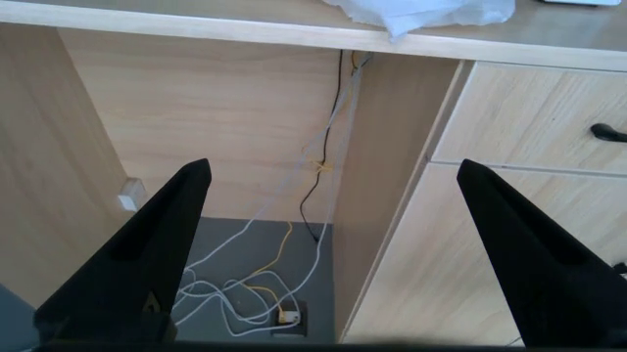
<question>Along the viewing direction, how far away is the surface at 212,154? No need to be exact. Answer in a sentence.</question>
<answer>In this image, the depth of the surface at 212,154 is roughly 105 cm.</answer>
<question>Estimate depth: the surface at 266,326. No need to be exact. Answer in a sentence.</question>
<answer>The distance between the lens and the surface at 266,326 is 106 cm.</answer>
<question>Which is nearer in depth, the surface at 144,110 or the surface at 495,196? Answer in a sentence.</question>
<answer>For the surface at 144,110 versus the surface at 495,196, closer to the camera is the surface at 495,196.</answer>
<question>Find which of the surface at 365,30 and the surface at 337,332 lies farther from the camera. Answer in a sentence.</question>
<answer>Comparing the surface at 365,30 with the surface at 337,332, the object at greater depth is the surface at 337,332.</answer>
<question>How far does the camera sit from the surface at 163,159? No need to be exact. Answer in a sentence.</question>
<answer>The surface at 163,159 sits 107 cm from the camera.</answer>
